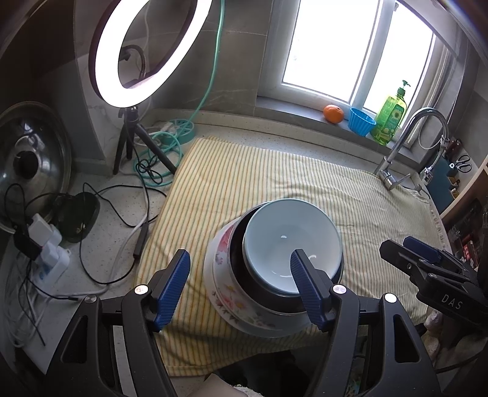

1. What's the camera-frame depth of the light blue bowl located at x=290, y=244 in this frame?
20.2 centimetres
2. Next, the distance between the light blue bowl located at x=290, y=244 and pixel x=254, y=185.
21.1 centimetres
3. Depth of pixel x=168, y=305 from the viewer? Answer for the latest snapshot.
7.7 centimetres
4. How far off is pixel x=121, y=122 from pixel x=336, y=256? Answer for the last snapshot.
55.7 centimetres
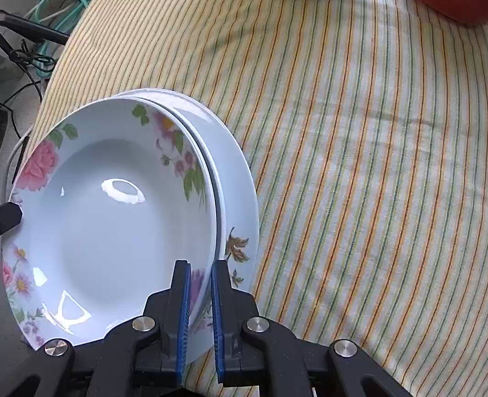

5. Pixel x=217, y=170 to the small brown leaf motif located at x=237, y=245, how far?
3.7 centimetres
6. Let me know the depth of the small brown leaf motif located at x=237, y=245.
13.7 centimetres
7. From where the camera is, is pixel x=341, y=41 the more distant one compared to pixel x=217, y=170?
Yes
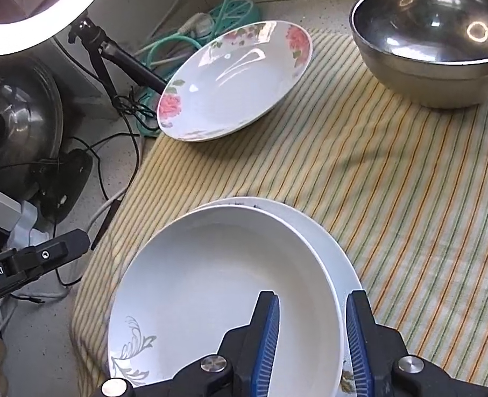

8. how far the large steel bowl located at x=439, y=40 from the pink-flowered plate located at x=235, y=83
21.7 centimetres
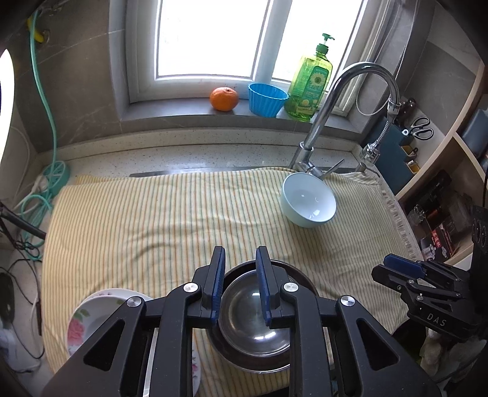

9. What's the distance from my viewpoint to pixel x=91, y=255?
23.6 centimetres
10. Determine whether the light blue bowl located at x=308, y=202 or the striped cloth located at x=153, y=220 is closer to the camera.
The striped cloth
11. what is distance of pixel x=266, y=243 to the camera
31.4 centimetres
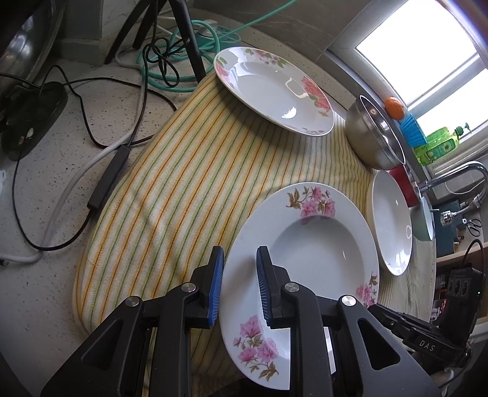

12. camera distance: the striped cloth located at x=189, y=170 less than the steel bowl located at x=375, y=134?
Yes
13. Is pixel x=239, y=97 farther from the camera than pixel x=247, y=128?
No
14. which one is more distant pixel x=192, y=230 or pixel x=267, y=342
Pixel x=192, y=230
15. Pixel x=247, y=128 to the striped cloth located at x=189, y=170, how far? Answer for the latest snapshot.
8.2 centimetres
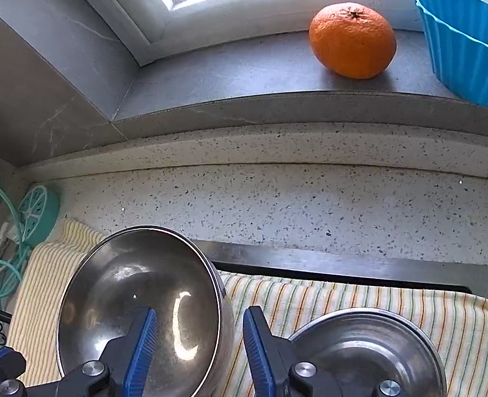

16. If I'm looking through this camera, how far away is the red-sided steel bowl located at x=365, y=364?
14.5 centimetres
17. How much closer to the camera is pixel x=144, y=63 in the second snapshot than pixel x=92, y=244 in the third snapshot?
14.4 centimetres
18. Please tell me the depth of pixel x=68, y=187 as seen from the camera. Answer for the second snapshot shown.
17.3 centimetres
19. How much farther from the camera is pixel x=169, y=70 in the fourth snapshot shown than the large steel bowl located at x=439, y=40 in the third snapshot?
18.5 centimetres
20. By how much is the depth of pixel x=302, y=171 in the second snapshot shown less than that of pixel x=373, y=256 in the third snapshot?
3.5 centimetres
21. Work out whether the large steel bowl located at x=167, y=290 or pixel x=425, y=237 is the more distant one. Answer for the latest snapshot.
Pixel x=425, y=237
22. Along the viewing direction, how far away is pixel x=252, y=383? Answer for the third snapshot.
7.3 centimetres
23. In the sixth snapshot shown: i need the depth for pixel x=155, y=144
32.4 centimetres
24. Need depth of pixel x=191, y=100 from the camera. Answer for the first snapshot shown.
53.6 centimetres
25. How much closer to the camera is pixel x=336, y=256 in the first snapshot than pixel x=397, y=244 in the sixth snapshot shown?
5.5 centimetres
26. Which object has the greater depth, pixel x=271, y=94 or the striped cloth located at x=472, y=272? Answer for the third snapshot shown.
Pixel x=271, y=94
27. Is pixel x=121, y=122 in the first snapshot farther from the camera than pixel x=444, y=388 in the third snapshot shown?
Yes
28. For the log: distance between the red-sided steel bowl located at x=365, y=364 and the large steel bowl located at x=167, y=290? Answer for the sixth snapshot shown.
14.5 centimetres
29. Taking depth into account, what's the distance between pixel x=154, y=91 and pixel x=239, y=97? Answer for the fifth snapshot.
13.3 centimetres
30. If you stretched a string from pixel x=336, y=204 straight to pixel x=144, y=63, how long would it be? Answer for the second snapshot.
19.8 centimetres
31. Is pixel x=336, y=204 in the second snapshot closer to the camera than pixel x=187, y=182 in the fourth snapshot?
Yes
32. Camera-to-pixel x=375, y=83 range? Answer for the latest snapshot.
21.8 centimetres
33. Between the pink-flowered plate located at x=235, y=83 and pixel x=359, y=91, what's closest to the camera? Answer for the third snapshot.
Pixel x=359, y=91
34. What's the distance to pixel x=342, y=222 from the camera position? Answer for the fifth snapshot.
16.7 centimetres
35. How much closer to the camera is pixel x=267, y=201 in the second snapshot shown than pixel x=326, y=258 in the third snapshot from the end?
14.3 centimetres
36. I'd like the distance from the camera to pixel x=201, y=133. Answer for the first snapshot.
55.5 centimetres
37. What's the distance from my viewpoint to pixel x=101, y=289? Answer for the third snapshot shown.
31.9 centimetres
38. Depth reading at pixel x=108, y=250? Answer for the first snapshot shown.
29.2 centimetres
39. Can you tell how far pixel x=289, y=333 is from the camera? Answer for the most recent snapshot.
19.7 centimetres
